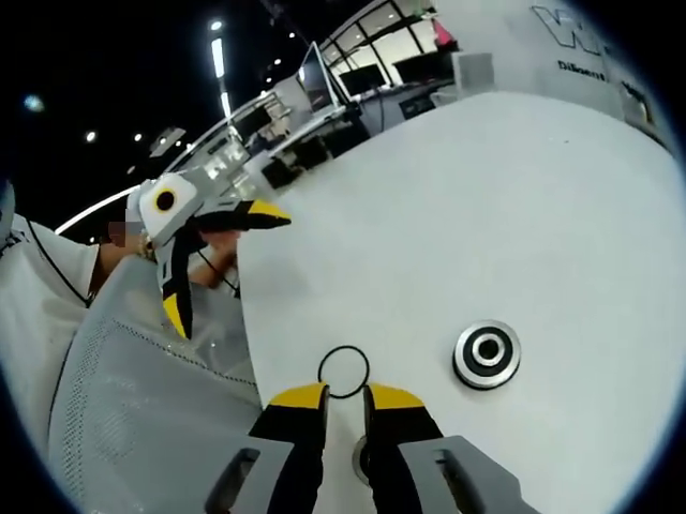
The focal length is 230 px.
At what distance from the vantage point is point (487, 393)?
104 mm

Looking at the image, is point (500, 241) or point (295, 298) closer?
point (500, 241)

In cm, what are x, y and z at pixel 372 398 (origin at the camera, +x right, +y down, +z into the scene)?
(1.2, 5.6, 8.9)

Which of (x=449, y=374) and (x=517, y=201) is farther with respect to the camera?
(x=517, y=201)

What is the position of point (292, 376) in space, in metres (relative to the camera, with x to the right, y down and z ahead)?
(-0.047, 0.091, 0.178)

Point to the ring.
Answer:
[343,371]

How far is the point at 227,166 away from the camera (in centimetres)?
414.0

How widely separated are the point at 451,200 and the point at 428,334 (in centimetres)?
16.6

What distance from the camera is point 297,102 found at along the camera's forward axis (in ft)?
12.338

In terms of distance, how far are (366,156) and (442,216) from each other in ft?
1.059

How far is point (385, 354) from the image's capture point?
156 mm

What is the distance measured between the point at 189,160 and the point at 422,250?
18.408ft

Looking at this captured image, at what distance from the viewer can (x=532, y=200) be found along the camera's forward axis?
176 millimetres

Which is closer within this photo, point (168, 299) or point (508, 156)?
point (168, 299)

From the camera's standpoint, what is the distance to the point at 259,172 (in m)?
3.282

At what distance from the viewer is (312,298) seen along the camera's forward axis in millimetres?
233

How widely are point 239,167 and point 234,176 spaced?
22.7 cm

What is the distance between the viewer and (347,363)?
6.51 inches
